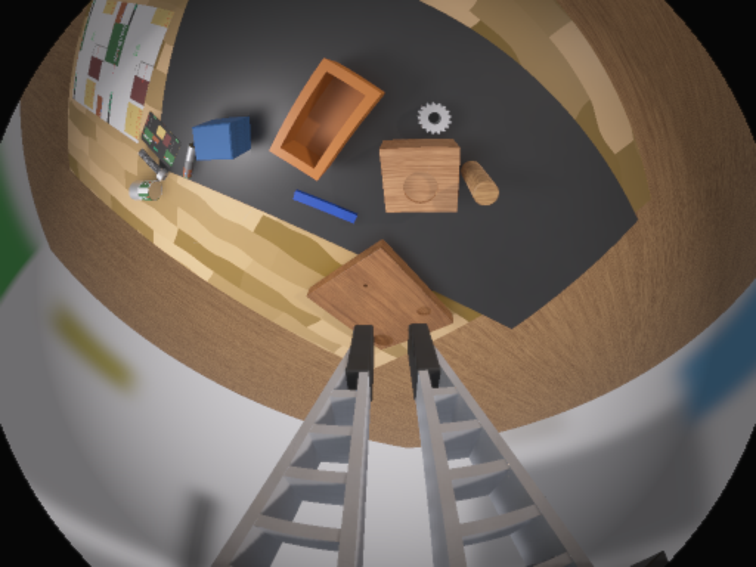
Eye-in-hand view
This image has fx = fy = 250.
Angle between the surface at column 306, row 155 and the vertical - 4 degrees
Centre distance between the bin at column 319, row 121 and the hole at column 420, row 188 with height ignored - 11.0 centimetres
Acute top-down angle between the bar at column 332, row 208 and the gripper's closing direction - 26 degrees
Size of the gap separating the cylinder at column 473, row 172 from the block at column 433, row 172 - 0.9 centimetres
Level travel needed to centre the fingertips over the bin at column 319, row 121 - 10.1 centimetres
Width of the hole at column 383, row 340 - 3.7 centimetres
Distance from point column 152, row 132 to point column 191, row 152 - 10.0 centimetres
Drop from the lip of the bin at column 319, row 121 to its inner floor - 3.3 centimetres
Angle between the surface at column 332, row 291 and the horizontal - 1 degree
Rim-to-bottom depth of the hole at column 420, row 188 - 0.5 centimetres
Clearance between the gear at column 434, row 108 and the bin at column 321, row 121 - 3.6 centimetres
